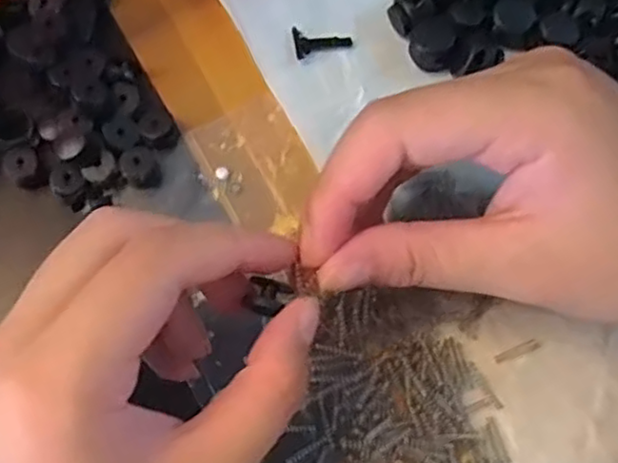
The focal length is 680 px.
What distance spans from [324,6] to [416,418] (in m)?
0.17

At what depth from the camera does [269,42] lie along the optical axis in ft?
0.89

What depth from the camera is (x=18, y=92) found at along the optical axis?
258 millimetres

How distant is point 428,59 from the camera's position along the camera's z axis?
0.879 feet

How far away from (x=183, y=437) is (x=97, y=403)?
26mm

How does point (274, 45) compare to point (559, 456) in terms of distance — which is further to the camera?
point (274, 45)

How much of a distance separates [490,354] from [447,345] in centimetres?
1.6

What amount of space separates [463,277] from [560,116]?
4.7 cm

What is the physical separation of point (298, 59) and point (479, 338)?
127 mm

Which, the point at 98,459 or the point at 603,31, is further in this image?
the point at 603,31

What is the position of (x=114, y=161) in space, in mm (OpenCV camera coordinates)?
(-72, -26, 247)

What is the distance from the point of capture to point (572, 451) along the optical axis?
0.23 meters

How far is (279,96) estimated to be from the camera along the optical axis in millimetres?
266

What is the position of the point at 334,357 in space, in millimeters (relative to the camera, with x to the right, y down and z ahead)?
(8, 44, 234)

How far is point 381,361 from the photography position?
0.23 m

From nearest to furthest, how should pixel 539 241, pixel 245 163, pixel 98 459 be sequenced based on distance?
pixel 98 459 < pixel 539 241 < pixel 245 163

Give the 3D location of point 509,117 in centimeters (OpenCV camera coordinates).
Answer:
(4.8, -2.8, 17.4)

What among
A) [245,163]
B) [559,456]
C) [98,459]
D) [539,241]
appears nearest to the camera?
[98,459]

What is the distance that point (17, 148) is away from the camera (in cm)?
24.6

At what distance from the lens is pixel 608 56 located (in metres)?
0.27

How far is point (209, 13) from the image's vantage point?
28.0cm

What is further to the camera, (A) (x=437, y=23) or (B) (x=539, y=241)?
(A) (x=437, y=23)
